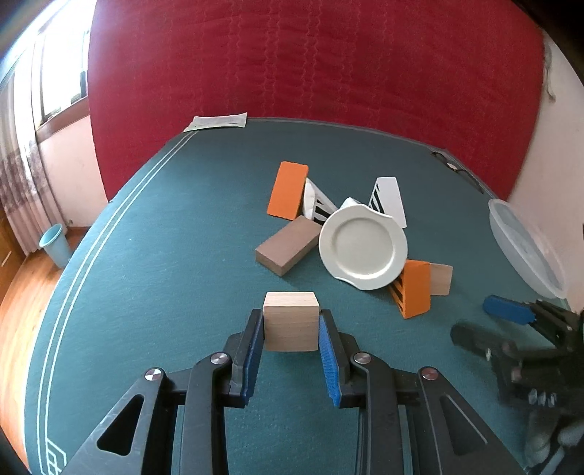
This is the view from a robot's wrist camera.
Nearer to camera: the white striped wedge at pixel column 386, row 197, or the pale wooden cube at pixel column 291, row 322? pale wooden cube
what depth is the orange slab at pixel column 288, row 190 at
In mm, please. 218
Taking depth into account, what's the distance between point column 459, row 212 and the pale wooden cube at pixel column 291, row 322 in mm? 329
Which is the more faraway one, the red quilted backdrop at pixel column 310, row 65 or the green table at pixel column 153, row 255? red quilted backdrop
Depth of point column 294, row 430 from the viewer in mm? 99
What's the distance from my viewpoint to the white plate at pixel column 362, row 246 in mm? 160
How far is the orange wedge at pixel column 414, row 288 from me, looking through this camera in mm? 155
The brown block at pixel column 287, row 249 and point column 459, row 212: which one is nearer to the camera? brown block at pixel column 287, row 249
